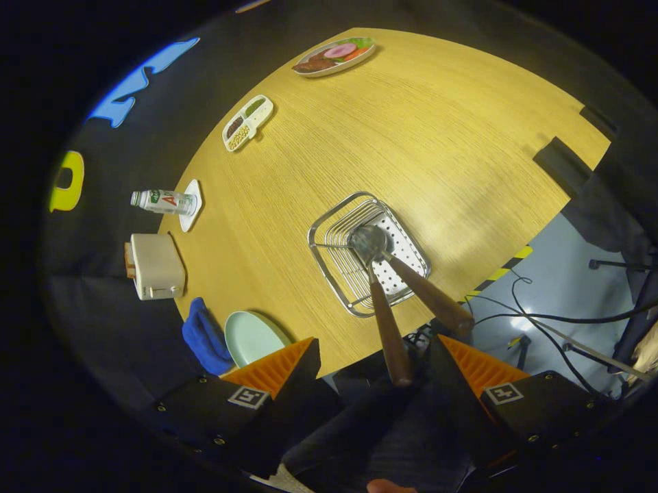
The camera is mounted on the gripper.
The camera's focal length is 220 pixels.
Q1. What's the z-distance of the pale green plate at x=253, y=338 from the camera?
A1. I'd say 37.7 cm.

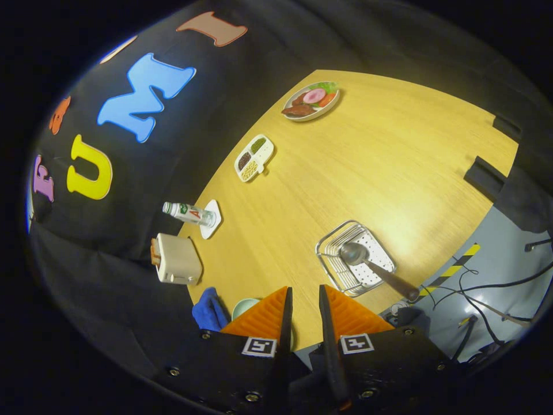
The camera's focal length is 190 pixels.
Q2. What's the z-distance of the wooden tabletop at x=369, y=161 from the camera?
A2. I'd say 32.4 cm.

